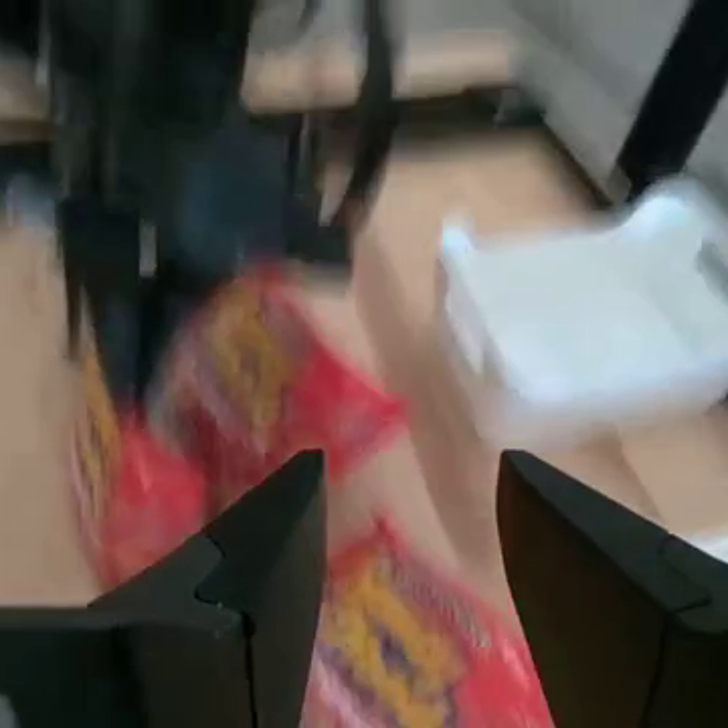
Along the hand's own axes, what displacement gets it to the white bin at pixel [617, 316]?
right 18.3 cm, down 7.6 cm and forward 36.4 cm
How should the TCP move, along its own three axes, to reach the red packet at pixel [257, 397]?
left 6.3 cm, down 8.5 cm and forward 23.3 cm
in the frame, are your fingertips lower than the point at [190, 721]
no
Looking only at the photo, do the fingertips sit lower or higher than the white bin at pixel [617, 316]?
lower
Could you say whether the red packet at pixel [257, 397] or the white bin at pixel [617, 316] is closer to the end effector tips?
red packet
